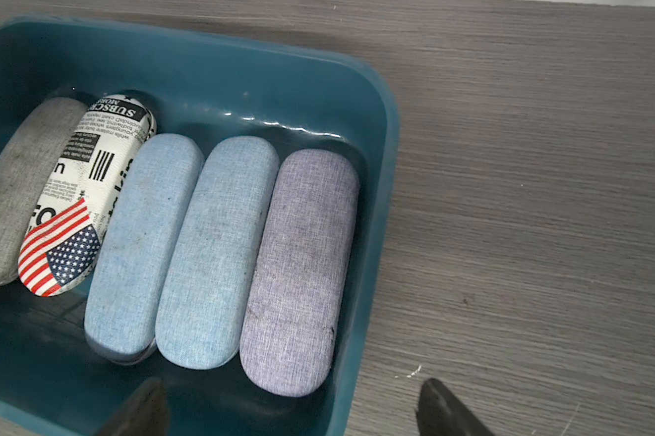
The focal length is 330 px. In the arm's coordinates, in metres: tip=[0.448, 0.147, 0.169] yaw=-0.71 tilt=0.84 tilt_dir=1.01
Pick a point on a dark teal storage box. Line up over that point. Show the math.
Dark teal storage box: at (375, 121)
Spot straight below the gripper: (329, 367)
Error right in the picture ≈ 0.035 m
Error up in the picture ≈ 0.142 m
Picture right, in the arm's axes = (cos(yaw), sin(yaw)) = (cos(-0.71), sin(-0.71)) = (0.758, -0.652)
Picture up, in the arm's axes = (-sin(yaw), cos(yaw)) = (0.652, 0.758)
Move = error right × picture right + error up × picture up = 0.035 × (0.758, -0.652) + 0.142 × (0.652, 0.758) = (0.119, 0.085) m
Target = tip + move = (0.448, 0.147) + (0.119, 0.085) = (0.567, 0.232) m
Length of the move = √(0.119² + 0.085²) = 0.146 m
Lined up to begin with (within 0.02 m)? 0.146 ≥ 0.02, so no
